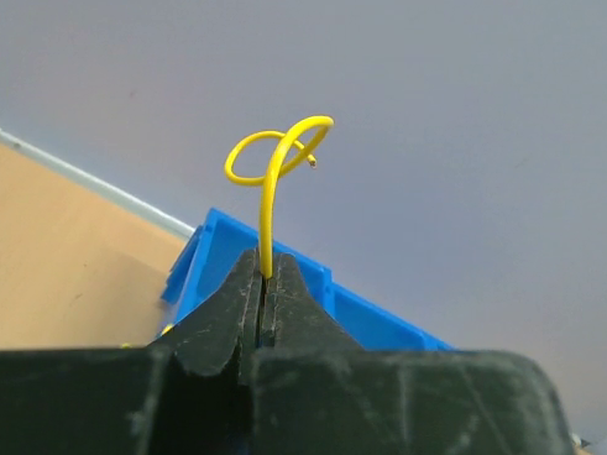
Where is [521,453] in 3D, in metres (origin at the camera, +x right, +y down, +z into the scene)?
(0.014, 0.014, 0.031)

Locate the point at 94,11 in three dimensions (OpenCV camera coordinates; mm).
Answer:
(-227, -234, 506)

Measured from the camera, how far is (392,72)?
0.54 m

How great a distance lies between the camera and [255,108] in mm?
565

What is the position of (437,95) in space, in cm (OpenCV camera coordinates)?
(15.2, -15.1, 55.1)

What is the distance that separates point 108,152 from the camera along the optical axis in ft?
1.98

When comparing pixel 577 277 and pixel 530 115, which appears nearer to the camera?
pixel 530 115

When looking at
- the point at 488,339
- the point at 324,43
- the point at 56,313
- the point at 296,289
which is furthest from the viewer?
the point at 488,339

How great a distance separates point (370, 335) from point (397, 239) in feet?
0.49

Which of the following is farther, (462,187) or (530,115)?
(462,187)

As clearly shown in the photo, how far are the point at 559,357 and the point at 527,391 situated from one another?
87.0 cm

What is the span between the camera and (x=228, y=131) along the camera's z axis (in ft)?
1.91

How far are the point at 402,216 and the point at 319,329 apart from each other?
22.57 inches

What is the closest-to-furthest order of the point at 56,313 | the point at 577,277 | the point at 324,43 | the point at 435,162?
1. the point at 56,313
2. the point at 324,43
3. the point at 435,162
4. the point at 577,277

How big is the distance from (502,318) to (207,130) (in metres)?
0.51

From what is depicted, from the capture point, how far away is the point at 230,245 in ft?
1.72

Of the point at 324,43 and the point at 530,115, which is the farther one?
the point at 530,115

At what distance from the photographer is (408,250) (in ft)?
2.21

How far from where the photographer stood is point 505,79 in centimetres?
53.9

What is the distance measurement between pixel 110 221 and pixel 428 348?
1.329 ft

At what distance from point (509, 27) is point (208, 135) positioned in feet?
1.18

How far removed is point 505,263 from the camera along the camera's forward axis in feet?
2.24

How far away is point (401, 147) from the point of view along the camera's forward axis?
0.59 metres
